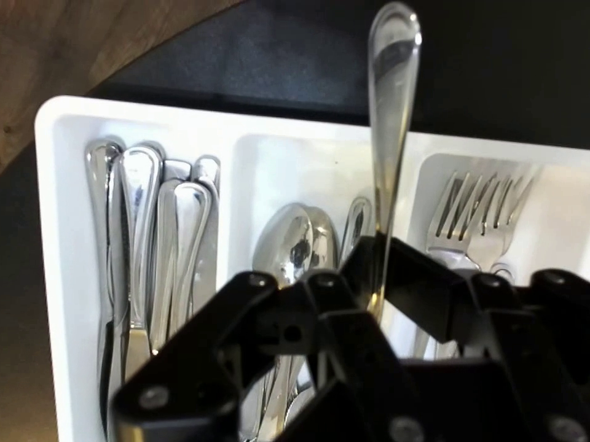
Query: Find which of the point at [495, 42] and the point at [430, 318] lies farther from the camera.
Result: the point at [495, 42]
Query: Report the depth value at the point at [311, 181].
Result: ~268 mm
Query: How far is the point at [265, 96] located from the point at [423, 334]?
Result: ~178 mm
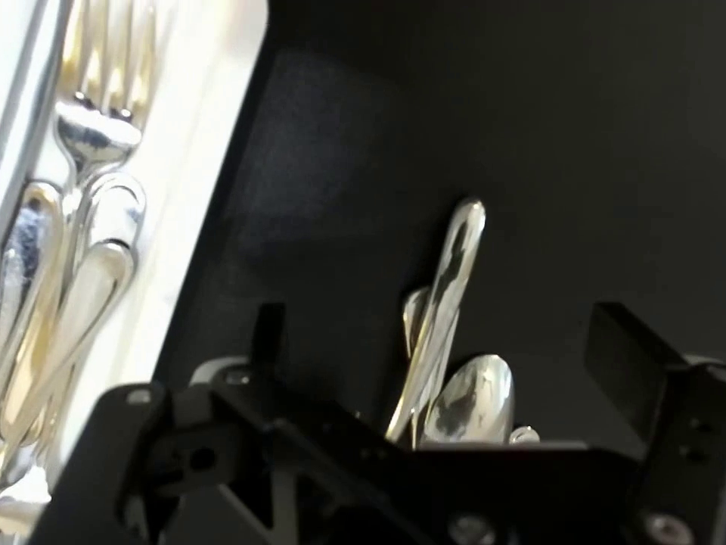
Query: Report the depth value at the spoon at [473, 400].
Result: ~236 mm
Query: How far is the point at [703, 405] located from the spoon at [473, 400]?
Result: ~139 mm
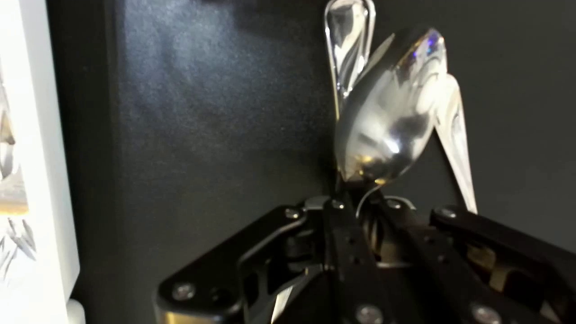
Query: Report the depth value at the dark worktop at [202, 125].
Result: ~169 mm
Query: How far is the point at [68, 40] located from the point at [515, 203]?
Result: ~255 mm
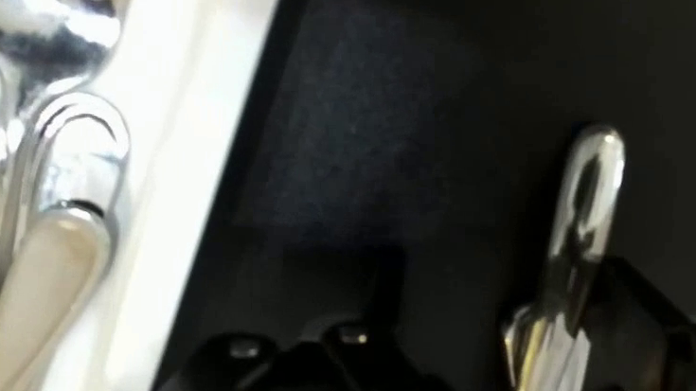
Query: Report the depth value at the fork at [47, 26].
Result: ~140 mm
Query: How far is the fork at [47, 26] located from the white tray at [223, 36]?
Result: ~33 mm
